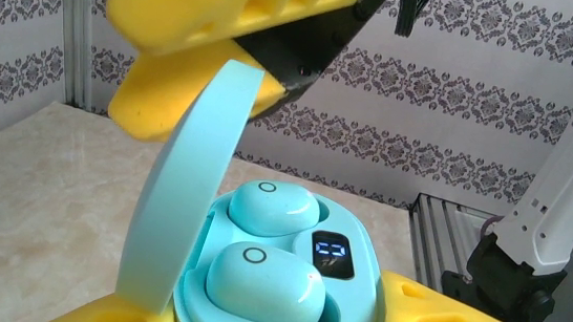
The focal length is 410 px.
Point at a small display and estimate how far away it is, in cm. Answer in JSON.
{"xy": [332, 258], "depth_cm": 8.5}
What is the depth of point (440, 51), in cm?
67.5
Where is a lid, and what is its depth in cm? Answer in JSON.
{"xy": [190, 167], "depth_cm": 6.2}
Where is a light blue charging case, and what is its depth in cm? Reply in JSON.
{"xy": [181, 228], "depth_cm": 6.1}
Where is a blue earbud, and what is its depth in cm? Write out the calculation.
Location: (257, 282)
Opposite edges: (213, 260), (321, 312)
Span in pixels = √((321 − 213)² + (312 − 260)²) = 120 px
Actual span ≈ 2.1 cm
Depth = focal length × actual span / span in pixels = 410 × 2.1 / 120 = 7.2 cm
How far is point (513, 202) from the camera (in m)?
0.761
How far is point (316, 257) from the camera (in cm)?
8.5
